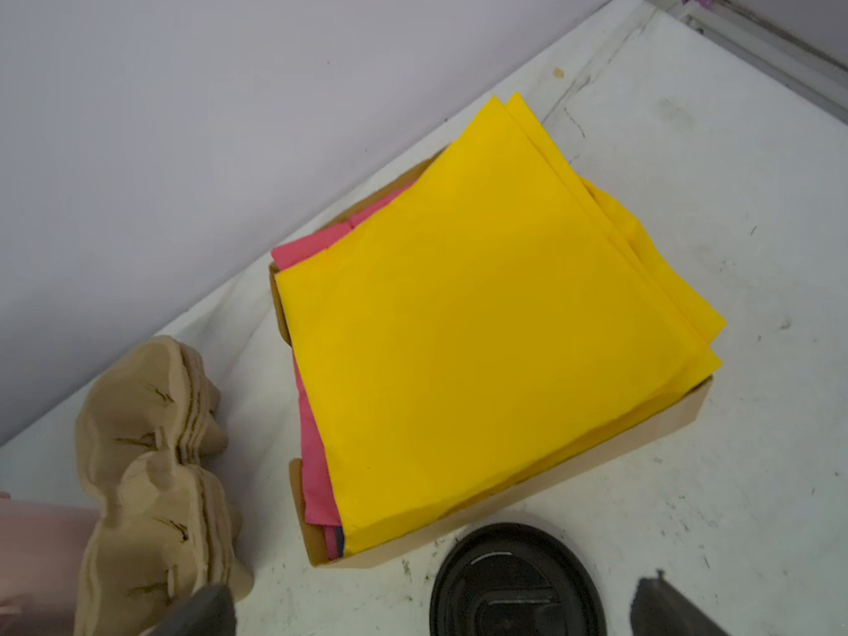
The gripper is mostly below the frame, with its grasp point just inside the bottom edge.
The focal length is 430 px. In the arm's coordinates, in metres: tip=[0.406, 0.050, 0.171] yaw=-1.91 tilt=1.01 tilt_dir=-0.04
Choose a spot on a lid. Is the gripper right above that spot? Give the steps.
Lid: pixel (517, 612)
Where the gripper would land: (547, 596)
Error right in the image ~ -0.016 m
Error up in the image ~ -0.007 m
Image right, in the arm's axes = (cos(yaw), sin(yaw)) = (cos(-1.91), sin(-1.91)) = (-0.333, -0.943)
Image up, in the arm's axes = (-sin(yaw), cos(yaw)) = (0.943, -0.333)
Move = error right * image right + error up * image up = -0.016 * (-0.333, -0.943) + (-0.007) * (0.943, -0.333) = (-0.001, 0.017) m
New position = tip + move = (0.406, 0.050) + (-0.001, 0.017) = (0.405, 0.067) m
Distance to move = sqrt((-0.001)**2 + 0.017**2) = 0.017 m
Lined up (within 0.02 m)? 0.017 < 0.02, so yes
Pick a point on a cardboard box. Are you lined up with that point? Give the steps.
Cardboard box: pixel (681, 412)
Where the gripper would land: (547, 596)
Error right in the image ~ 0.075 m
Error up in the image ~ 0.071 m
Image right, in the arm's axes = (cos(yaw), sin(yaw)) = (cos(-1.91), sin(-1.91)) = (-0.333, -0.943)
Image up, in the arm's axes = (-sin(yaw), cos(yaw)) = (0.943, -0.333)
Move = error right * image right + error up * image up = 0.075 * (-0.333, -0.943) + 0.071 * (0.943, -0.333) = (0.042, -0.094) m
New position = tip + move = (0.406, 0.050) + (0.042, -0.094) = (0.448, -0.044) m
Distance to move = sqrt(0.042**2 + (-0.094)**2) = 0.103 m
Lined up (within 0.02 m)? 0.103 >= 0.02, so no
